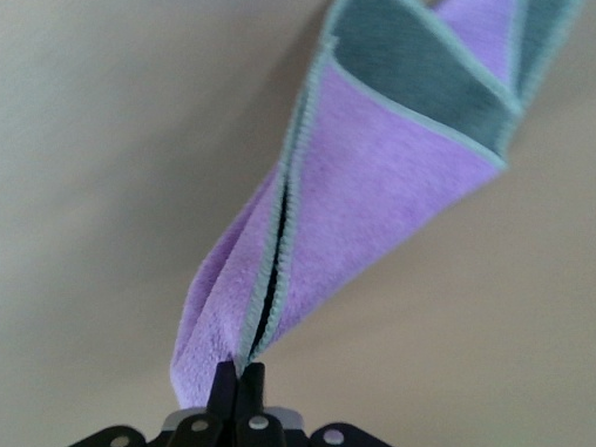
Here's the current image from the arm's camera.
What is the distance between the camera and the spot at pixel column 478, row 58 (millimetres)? Looks like 210 millimetres.
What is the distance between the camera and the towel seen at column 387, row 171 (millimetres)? Looks like 218 millimetres.
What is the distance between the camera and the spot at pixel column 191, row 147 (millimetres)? Looks like 247 millimetres.
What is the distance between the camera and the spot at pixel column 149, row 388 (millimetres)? Looks like 374 millimetres.
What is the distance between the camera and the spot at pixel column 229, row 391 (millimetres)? Looks like 136 millimetres.
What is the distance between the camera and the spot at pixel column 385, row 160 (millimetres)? Looks like 217 millimetres.
